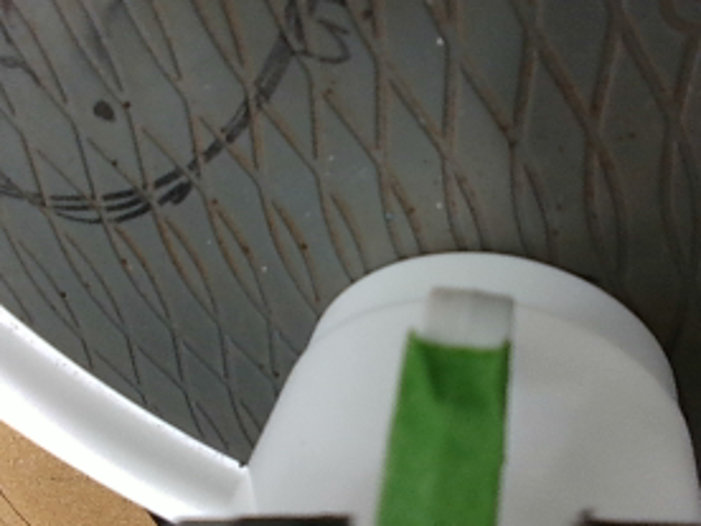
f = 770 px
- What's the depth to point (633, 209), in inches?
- The depth is 4.2 in.
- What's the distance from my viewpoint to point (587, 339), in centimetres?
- The camera is 10.9 cm from point (587, 339).
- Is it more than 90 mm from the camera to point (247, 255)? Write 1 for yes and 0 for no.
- 1
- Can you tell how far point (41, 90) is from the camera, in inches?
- Estimated at 4.7 in.
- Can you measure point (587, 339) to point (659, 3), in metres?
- About 0.046 m apart.
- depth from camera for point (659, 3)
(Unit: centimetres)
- Depth: 8.9 cm.
